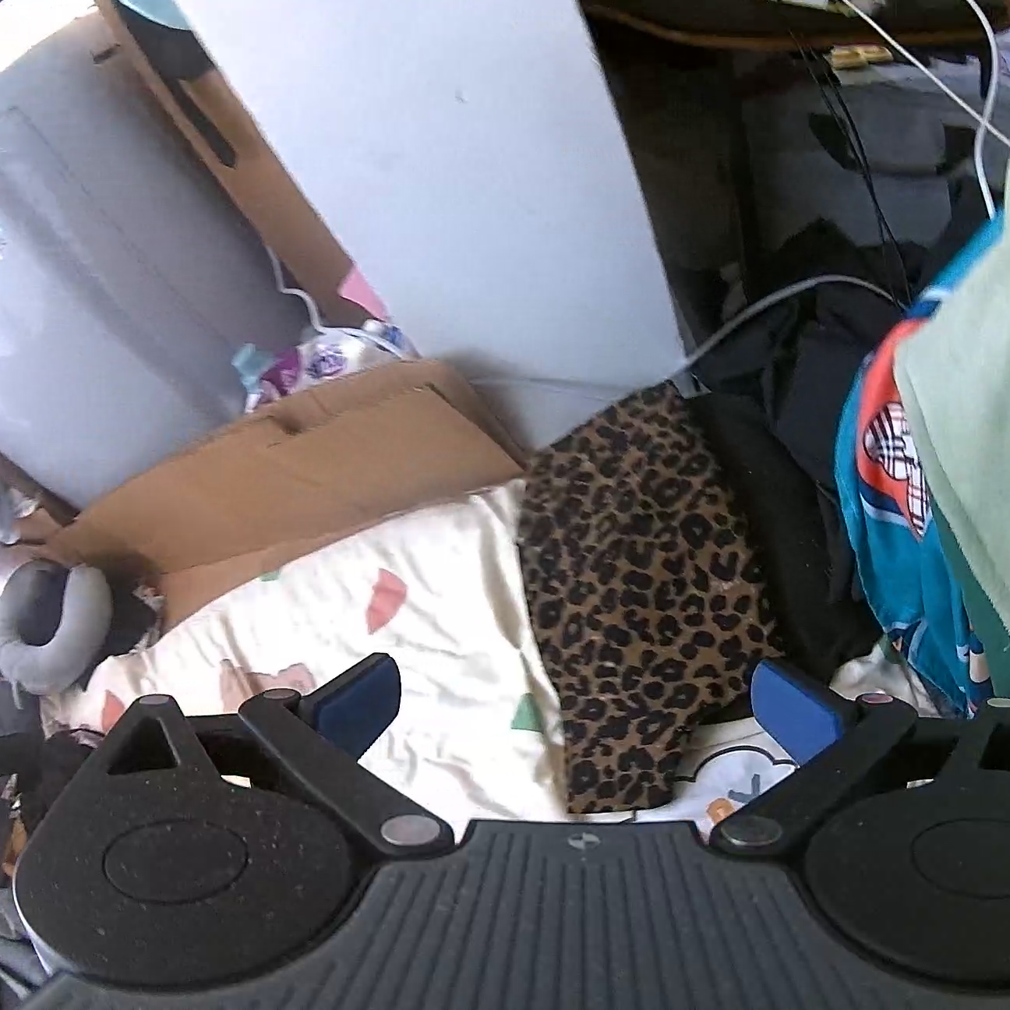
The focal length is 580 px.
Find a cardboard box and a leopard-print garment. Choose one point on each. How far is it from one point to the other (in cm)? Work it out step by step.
Cardboard box: pixel (304, 473), depth: about 59.1 cm
Leopard-print garment: pixel (641, 579), depth: about 47.2 cm
Gap across the image: about 37.7 cm
Depth gap = 59.1 - 47.2 = 11.9 cm
Total distance = sqrt(gap across the image^2 + depth gap^2) = sqrt(37.7^2 + 11.9^2) = 39.5 cm
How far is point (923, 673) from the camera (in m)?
0.389
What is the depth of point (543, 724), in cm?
50.2
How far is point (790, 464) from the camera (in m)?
0.514
